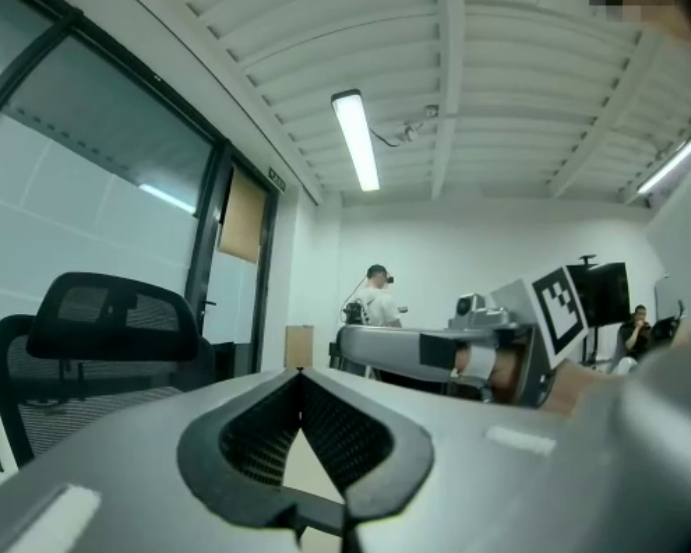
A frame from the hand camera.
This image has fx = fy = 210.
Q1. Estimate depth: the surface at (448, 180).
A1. 264.7 centimetres

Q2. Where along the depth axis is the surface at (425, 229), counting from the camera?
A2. 272.9 centimetres

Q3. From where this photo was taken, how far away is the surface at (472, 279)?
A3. 249.0 centimetres

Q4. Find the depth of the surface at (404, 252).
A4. 273.4 centimetres

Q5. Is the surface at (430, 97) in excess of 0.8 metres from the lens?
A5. yep

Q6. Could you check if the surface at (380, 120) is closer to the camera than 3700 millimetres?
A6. yep

